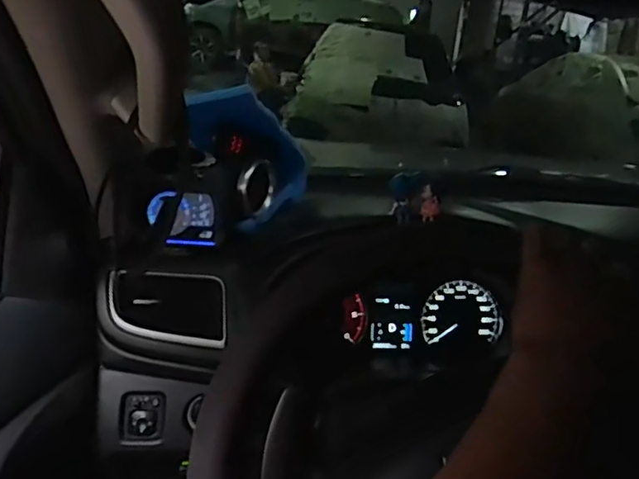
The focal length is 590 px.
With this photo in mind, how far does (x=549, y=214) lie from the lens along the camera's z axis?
34.03 inches

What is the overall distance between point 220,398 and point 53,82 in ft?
0.767

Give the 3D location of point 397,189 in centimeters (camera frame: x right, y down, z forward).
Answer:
(7.0, -4.5, 52.6)

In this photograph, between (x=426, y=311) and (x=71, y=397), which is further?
(x=426, y=311)

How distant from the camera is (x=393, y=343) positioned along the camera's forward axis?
2.309 ft

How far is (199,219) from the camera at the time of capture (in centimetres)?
64.1

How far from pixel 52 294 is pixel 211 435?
0.894ft

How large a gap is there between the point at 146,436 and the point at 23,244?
0.221 meters

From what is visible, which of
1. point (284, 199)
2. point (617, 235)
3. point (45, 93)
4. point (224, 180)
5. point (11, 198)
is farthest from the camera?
point (617, 235)

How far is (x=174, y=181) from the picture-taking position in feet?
2.126

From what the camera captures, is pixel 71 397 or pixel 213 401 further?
pixel 71 397

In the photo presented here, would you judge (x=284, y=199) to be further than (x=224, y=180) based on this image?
Yes

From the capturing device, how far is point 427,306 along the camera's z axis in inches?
27.71

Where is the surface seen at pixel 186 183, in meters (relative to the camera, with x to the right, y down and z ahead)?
(-0.144, -0.061, 0.650)

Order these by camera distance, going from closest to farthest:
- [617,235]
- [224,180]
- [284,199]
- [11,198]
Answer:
[11,198]
[224,180]
[284,199]
[617,235]

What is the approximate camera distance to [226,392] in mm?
413

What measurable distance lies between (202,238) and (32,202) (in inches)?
6.43

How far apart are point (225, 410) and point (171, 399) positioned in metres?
0.215

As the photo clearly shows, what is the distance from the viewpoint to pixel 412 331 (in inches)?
27.67

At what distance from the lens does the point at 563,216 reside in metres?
0.863

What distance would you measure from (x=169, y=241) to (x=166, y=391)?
0.155m

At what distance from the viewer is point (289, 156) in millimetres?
735

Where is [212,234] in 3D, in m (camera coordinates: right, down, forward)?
(-0.114, -0.006, 0.641)
